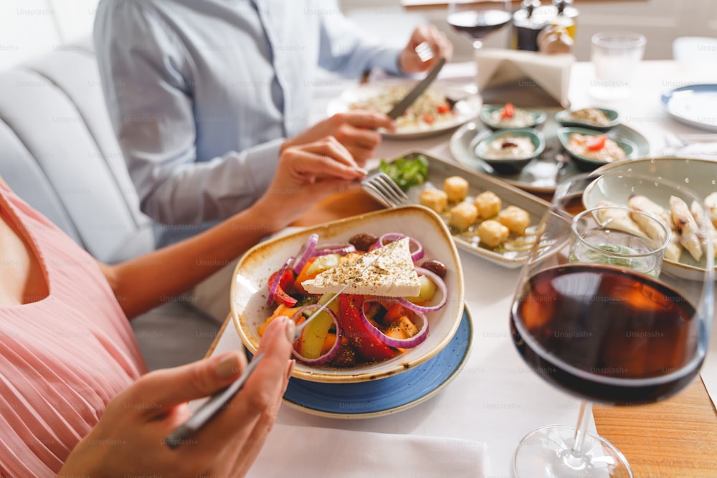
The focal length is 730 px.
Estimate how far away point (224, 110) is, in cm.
113.6
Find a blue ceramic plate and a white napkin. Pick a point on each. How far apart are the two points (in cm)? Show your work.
Blue ceramic plate: at (386, 387), depth ~ 62.5 cm
White napkin: at (525, 71), depth ~ 112.8 cm
Offset across the image ~ 45.4 cm
Depth offset = 112.8 - 62.5 = 50.3 cm
Straight-line distance = sqrt(offset across the image**2 + depth offset**2) = sqrt(45.4**2 + 50.3**2) = 67.8 cm
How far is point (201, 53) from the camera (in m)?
1.070
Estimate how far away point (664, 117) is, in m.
1.094
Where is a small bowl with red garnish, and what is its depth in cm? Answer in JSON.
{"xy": [595, 147], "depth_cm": 94.4}
